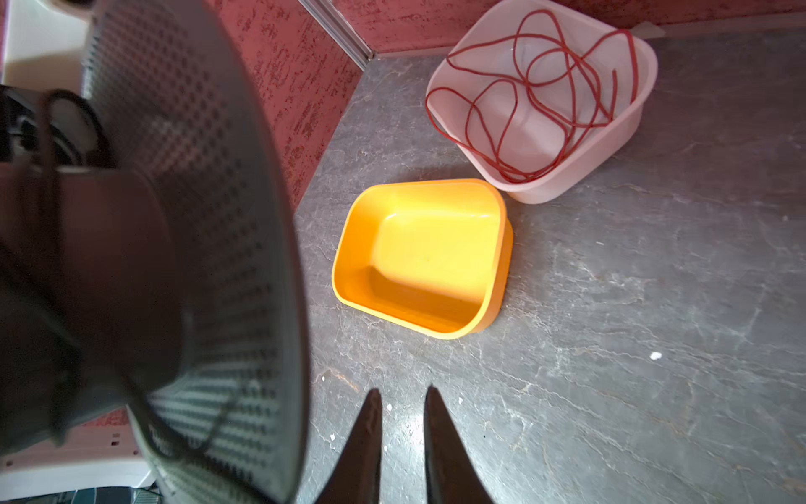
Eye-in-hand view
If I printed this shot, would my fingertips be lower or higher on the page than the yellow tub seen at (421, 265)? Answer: Lower.
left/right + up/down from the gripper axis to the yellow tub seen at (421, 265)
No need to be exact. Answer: Right by 36 mm, down by 116 mm.
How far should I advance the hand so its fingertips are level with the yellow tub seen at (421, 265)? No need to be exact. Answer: 283 mm.
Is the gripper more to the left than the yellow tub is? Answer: Yes.
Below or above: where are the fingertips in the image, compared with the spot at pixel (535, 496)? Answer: Above.
